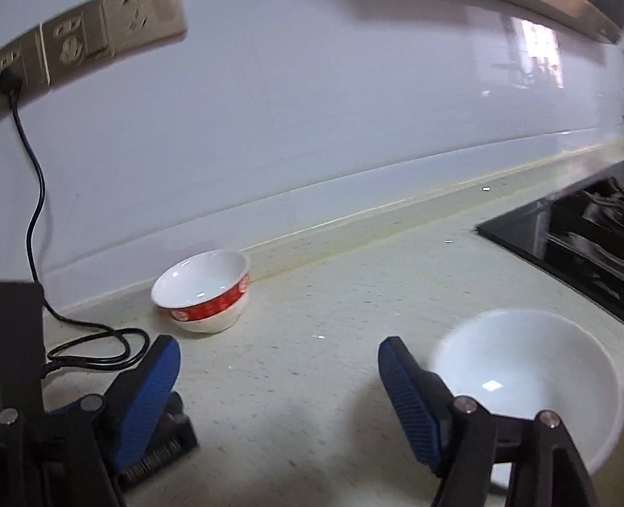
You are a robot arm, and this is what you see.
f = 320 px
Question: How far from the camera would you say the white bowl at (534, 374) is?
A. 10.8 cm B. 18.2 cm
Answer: B

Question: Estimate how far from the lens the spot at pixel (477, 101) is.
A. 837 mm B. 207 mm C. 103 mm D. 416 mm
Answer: D

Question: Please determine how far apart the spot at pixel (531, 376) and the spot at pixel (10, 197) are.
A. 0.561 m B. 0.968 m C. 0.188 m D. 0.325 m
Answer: A

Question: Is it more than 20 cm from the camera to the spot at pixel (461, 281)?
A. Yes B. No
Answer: A

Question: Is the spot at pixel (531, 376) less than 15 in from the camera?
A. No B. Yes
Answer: B

